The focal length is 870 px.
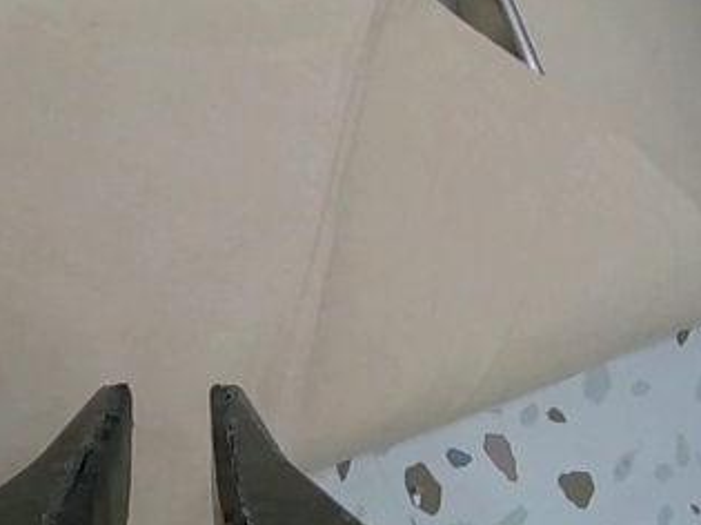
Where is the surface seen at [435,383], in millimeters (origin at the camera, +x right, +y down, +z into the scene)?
(25, 37, 274)

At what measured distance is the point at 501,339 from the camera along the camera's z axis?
29.8 cm

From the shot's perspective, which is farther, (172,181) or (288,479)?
(172,181)

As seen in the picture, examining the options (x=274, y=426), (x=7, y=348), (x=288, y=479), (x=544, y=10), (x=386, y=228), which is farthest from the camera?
(x=544, y=10)

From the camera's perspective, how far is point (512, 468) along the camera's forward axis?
34.1 cm

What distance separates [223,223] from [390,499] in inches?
5.14

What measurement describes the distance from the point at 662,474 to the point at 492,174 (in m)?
0.162

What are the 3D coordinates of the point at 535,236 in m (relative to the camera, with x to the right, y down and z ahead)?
(0.064, -0.009, 0.319)

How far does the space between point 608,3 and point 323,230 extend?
0.288 meters

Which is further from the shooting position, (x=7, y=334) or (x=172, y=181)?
(x=172, y=181)

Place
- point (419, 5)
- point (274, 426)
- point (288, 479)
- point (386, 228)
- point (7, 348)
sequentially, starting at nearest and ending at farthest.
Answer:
1. point (288, 479)
2. point (7, 348)
3. point (274, 426)
4. point (386, 228)
5. point (419, 5)

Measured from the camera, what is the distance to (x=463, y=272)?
297 millimetres

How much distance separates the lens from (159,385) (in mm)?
204

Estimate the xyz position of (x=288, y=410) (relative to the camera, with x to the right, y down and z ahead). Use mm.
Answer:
(-16, 38, 224)

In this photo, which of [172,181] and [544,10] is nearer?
[172,181]

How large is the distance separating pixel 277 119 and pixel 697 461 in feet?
0.884

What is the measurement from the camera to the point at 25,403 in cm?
19.6

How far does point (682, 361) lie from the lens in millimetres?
418

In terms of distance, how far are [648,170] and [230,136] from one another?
0.186 m

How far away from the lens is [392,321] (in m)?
0.272

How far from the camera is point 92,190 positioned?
21.0 cm

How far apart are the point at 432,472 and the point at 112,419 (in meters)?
0.212

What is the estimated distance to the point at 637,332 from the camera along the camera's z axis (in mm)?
347
